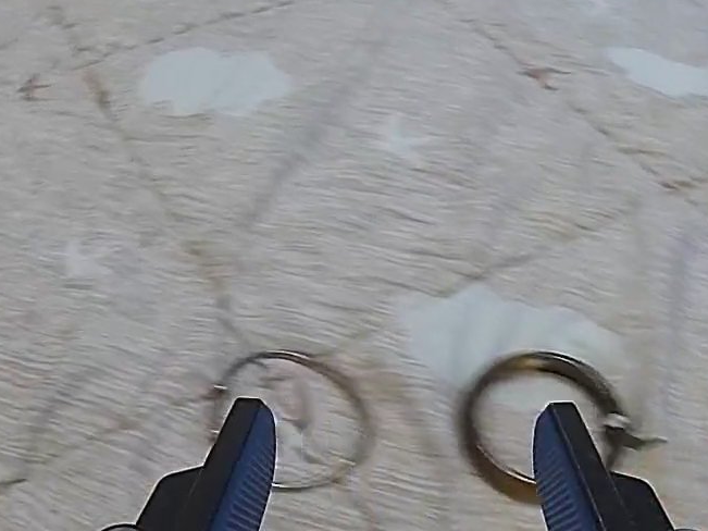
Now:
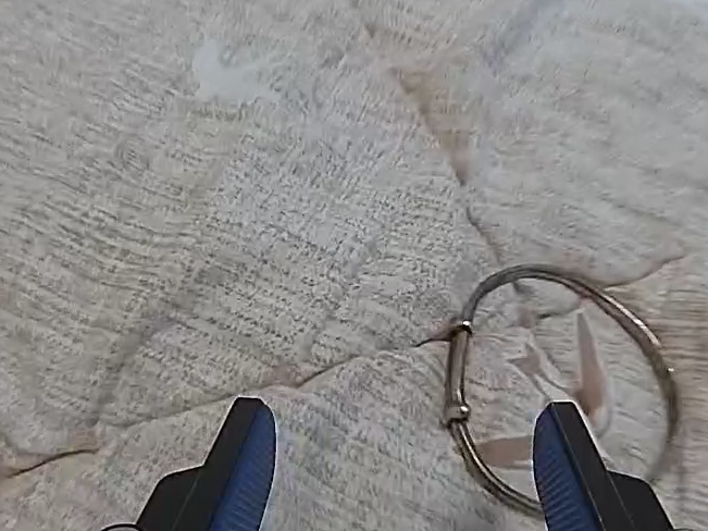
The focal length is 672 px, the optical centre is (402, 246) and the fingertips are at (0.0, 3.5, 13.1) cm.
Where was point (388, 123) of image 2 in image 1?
[180, 277]
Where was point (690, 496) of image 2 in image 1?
[373, 475]
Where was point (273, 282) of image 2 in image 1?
[113, 376]
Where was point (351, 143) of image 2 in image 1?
[157, 293]
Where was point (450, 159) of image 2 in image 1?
[215, 294]
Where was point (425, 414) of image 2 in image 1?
[198, 437]
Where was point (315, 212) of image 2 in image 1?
[135, 336]
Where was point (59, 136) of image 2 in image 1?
out of view
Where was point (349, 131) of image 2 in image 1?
[156, 285]
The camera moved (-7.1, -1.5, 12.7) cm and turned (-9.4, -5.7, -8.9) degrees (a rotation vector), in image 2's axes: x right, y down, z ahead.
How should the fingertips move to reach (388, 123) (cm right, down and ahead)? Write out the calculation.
In image 1: (180, 277)
Lens distortion: too large to triangulate
Depth ≈ 19.9 cm
Right of the camera = (x − centre x) × depth ÷ focal length = (388 − 402) × 19.9 ÷ 672 = -0.4 cm
Down from the camera = (y − centre y) × depth ÷ focal length = (123 − 246) × 19.9 ÷ 672 = -3.6 cm
From the fingertips = (right, down, depth) − fingertips = (-0.4, -3.6, 19.9) − (0.0, 3.5, 13.1) = (-0.4, -7.1, 6.8) cm
Between the fingers? no
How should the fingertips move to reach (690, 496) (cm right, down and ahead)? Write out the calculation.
In image 1: (373, 475)
Lens distortion: too large to triangulate
Depth ≈ 15.4 cm
Right of the camera ≈ 7.4 cm
Down from the camera ≈ 6.5 cm
From the fingertips = (right, down, depth) − fingertips = (7.4, 6.5, 15.4) − (0.0, 3.5, 13.1) = (7.4, 3.0, 2.3) cm
Between the fingers? no
